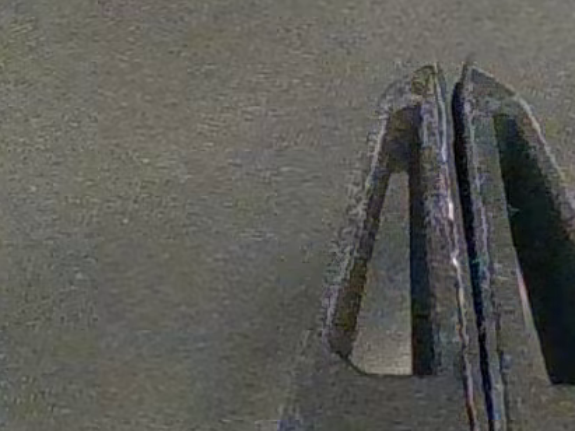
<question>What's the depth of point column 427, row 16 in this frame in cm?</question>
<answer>Close to 15.7 cm.</answer>
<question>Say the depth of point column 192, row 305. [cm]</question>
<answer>About 16.0 cm from the camera.</answer>
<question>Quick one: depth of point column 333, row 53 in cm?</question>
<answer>About 15.4 cm from the camera.</answer>
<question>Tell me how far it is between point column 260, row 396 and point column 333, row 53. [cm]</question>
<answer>Straight line: 6.2 cm.</answer>
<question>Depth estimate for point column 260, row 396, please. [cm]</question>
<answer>Around 16.7 cm.</answer>
